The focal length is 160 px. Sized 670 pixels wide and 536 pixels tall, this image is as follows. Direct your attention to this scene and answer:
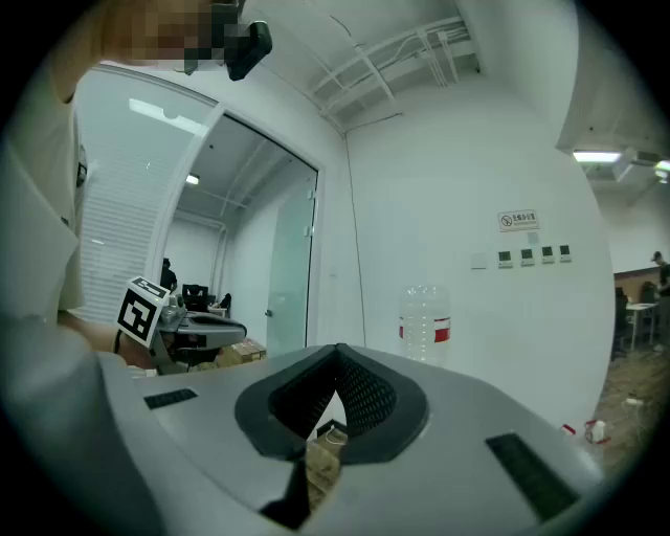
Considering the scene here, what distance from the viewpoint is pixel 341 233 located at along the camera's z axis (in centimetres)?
123.6

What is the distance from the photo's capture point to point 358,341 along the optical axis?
1.000 meters

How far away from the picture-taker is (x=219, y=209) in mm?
3329

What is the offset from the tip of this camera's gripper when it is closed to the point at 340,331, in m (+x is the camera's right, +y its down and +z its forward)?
(0.046, 0.408, 0.998)

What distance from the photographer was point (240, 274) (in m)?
2.877

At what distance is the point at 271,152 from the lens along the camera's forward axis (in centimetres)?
201.0

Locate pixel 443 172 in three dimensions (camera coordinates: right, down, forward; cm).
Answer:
(66.8, -59.3, 78.0)

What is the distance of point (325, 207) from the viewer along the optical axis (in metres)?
1.150

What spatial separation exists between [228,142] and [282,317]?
289.9 centimetres

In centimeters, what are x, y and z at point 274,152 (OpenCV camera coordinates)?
(-90.3, -172.8, 197.4)

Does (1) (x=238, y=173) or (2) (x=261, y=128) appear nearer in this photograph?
(2) (x=261, y=128)

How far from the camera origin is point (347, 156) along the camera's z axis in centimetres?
134.1

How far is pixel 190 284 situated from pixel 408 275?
433.9cm

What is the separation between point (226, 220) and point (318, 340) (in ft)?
13.424

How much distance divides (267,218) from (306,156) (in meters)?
1.573

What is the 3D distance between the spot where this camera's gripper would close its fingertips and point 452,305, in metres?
0.853

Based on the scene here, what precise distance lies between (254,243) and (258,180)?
115.0 centimetres

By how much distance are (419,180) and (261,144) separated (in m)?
2.262

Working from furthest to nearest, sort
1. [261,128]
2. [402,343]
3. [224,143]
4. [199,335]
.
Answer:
[224,143]
[261,128]
[402,343]
[199,335]

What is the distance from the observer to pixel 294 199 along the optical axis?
4.757 ft

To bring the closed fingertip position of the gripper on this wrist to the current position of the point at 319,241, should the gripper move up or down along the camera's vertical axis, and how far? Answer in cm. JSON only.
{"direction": "up", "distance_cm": 23.8}

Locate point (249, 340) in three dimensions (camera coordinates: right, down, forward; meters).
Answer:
(-1.231, 1.049, 2.002)

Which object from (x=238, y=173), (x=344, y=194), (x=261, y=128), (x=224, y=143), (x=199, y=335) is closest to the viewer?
(x=199, y=335)

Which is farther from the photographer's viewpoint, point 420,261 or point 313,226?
point 313,226

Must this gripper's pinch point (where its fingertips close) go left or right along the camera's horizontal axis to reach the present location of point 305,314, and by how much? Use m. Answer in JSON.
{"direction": "left", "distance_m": 0.188}

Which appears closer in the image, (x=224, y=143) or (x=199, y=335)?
(x=199, y=335)

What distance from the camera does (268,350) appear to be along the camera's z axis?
154.9 cm
